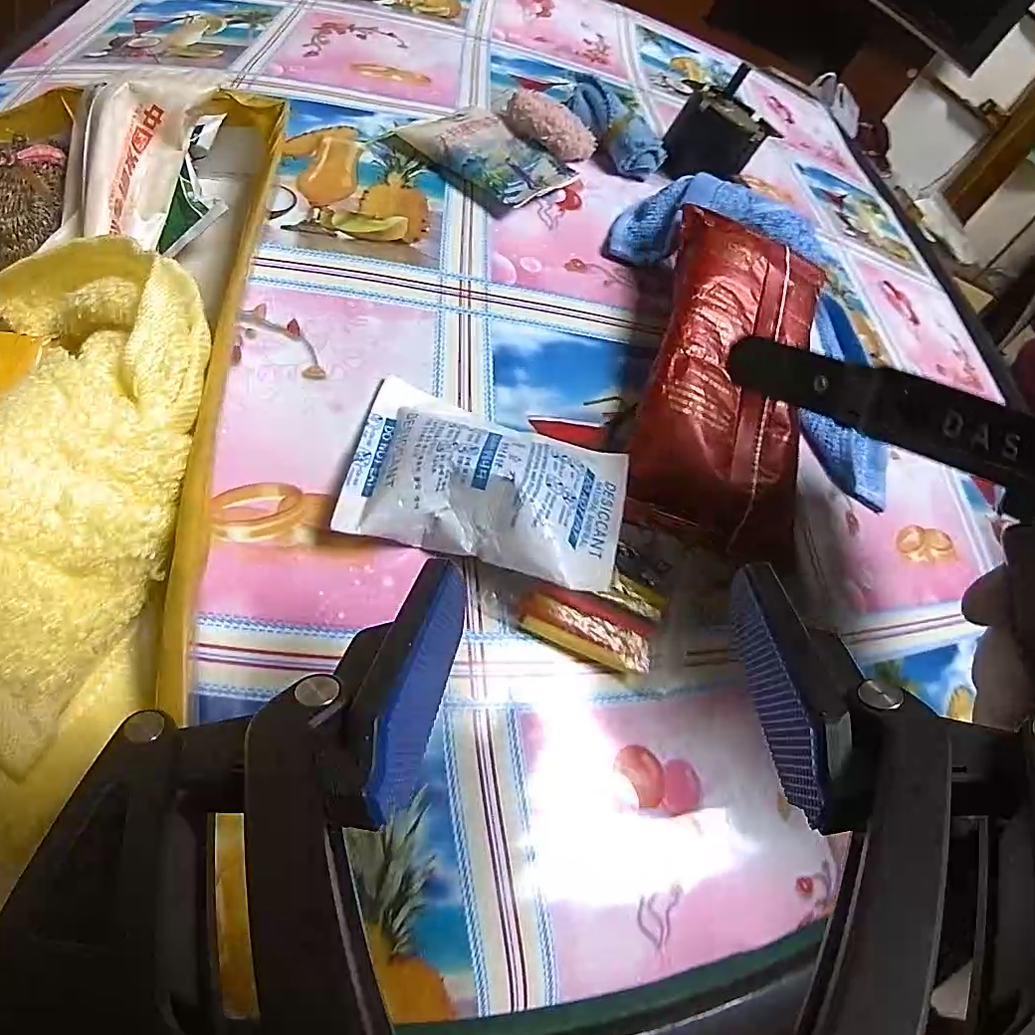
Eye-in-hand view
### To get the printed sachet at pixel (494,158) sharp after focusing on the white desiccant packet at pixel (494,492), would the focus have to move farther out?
Yes

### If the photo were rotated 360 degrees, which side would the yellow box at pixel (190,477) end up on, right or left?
Left

